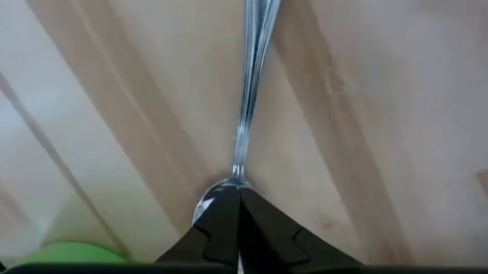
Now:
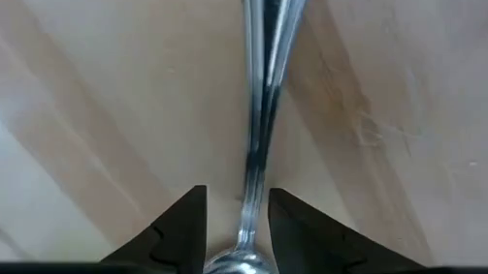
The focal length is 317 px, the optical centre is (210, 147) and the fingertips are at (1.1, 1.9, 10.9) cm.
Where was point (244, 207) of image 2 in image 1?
[238, 144]
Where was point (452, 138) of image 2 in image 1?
[399, 92]
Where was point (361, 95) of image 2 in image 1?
[329, 54]
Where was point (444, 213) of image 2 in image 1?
[394, 152]
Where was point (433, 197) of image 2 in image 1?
[385, 138]
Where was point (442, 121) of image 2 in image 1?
[391, 78]
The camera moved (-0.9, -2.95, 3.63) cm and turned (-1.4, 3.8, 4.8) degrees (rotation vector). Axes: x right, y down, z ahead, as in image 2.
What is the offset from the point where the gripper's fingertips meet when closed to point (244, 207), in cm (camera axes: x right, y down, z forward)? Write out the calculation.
In image 1: (238, 144)
Lens distortion: small
Without the rotation = (238, 144) rotated by (1.4, -3.8, -4.8) degrees = (216, 135)
Disparity in y = 135 - 207 = -72 px
Pixels from centre = 135 - 147 = -12 px
Depth = (focal length × move down - pixels from centre × move ahead) / disparity = (317 × (-2.95) - (-12) × 3.63) / (-72) = (-935.15 - (-43.56)) / (-72) = -891.59 / (-72) = 12.4 cm
Right of the camera = (x - centre x) × depth / focal length = (244 - 210) × 12.4 / 317 = 1.3 cm
Down from the camera = (y - centre y) × depth / focal length = (207 - 147) × 12.4 / 317 = 2.3 cm
Offset = (right, down, depth) - fingertips = (1.3, 2.3, 12.4) - (1.1, 1.9, 10.9) = (0.2, 0.4, 1.5) cm
Between the fingers? maybe
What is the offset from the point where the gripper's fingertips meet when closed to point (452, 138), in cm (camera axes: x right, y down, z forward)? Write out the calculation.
In image 1: (399, 92)
Lens distortion: small
Without the rotation = (399, 92) rotated by (1.4, -3.8, -4.8) degrees = (367, 72)
Disparity in x = 367 - 452 = -85 px
Pixels from centre = 367 - 210 = 157 px
Depth = (focal length × move right - pixels from centre × move ahead) / disparity = (317 × (-0.9) - 157 × 3.63) / (-85) = (-285.3 - 569.91) / (-85) = -855.21 / (-85) = 10.1 cm
Right of the camera = (x - centre x) × depth / focal length = (452 - 210) × 10.1 / 317 = 7.7 cm
Down from the camera = (y - centre y) × depth / focal length = (138 - 147) × 10.1 / 317 = -0.3 cm
Offset = (right, down, depth) - fingertips = (7.7, -0.3, 10.1) - (1.1, 1.9, 10.9) = (6.6, -2.2, -0.8) cm
Between the fingers? no
